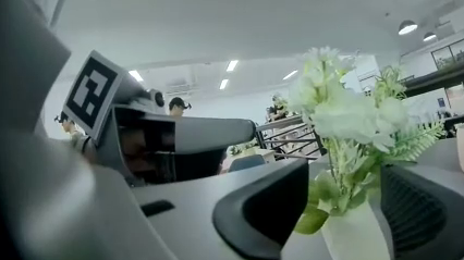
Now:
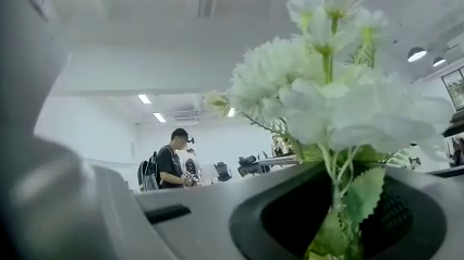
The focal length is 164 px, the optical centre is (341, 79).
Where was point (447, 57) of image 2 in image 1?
[437, 32]
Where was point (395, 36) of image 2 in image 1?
[387, 9]
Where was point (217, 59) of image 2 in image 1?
[208, 30]
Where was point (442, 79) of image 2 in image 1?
[432, 55]
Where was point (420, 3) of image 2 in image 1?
out of view
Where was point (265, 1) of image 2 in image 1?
out of view
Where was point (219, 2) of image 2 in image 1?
out of view
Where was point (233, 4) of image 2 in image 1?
out of view
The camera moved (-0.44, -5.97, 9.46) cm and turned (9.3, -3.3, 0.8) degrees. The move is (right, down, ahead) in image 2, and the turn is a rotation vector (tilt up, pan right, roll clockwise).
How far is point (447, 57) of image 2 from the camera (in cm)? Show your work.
Match in image 1: (437, 32)
Lens distortion: too large to triangulate
Depth by eye ≈ 550.8 cm
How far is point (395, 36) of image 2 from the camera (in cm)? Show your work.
Match in image 1: (387, 9)
Lens distortion: small
Corrected for the turn = (387, 9) rotated by (-9.3, 3.3, -0.8) degrees = (394, 37)
Disparity in x = 394 - 395 = -1 px, too small to triangulate
Depth by eye ≈ 489.5 cm
